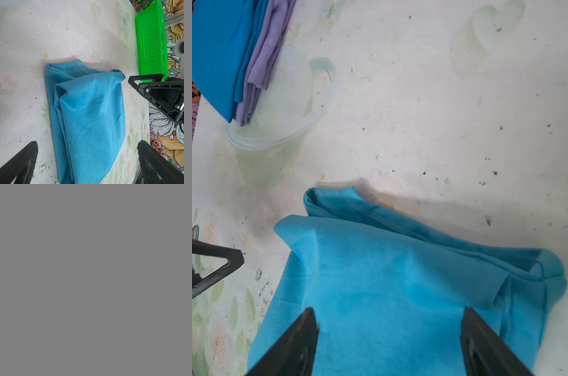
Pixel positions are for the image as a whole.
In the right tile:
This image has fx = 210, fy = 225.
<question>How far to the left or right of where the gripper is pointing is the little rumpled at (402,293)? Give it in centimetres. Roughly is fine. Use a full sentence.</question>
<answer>The side offset from the fingertips to the little rumpled at (402,293) works out to 1 centimetre to the right.</answer>
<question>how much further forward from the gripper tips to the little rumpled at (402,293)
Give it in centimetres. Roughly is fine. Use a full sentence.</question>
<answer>Measured along the approach axis, the fingertips are short of the little rumpled at (402,293) by 4 centimetres.</answer>
